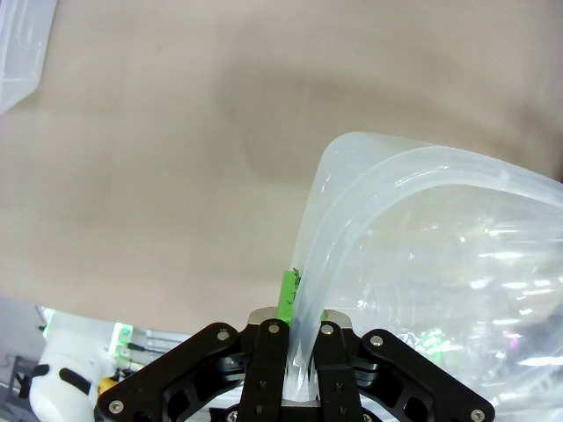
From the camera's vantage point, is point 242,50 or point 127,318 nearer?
point 242,50

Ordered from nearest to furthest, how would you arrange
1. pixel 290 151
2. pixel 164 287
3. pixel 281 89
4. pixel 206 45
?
pixel 206 45 → pixel 281 89 → pixel 290 151 → pixel 164 287

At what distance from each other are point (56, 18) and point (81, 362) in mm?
479

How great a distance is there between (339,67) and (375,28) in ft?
0.17

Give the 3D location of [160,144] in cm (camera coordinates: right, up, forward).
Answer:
(-11.1, 6.5, 27.3)

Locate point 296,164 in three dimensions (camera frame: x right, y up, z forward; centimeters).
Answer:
(1.4, 4.8, 30.0)

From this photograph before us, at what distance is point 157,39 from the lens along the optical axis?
22.8 cm

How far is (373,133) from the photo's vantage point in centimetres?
29.2

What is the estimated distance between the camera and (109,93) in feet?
0.80

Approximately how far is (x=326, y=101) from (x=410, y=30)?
4.33 inches

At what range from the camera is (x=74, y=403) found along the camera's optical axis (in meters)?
0.34

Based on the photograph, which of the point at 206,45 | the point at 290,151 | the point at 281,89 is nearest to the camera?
the point at 206,45

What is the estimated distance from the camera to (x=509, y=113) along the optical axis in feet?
0.97

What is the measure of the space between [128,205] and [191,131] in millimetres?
101

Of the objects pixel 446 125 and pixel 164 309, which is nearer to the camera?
pixel 446 125

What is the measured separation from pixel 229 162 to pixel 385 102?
15.9cm

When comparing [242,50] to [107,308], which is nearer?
[242,50]

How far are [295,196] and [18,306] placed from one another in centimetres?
204.8

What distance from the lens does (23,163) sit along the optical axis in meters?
0.26

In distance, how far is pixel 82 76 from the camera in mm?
230

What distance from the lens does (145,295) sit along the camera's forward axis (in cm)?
35.4

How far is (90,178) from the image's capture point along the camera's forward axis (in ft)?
0.91

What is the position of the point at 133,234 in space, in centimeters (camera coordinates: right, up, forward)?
(-15.7, -2.0, 31.2)
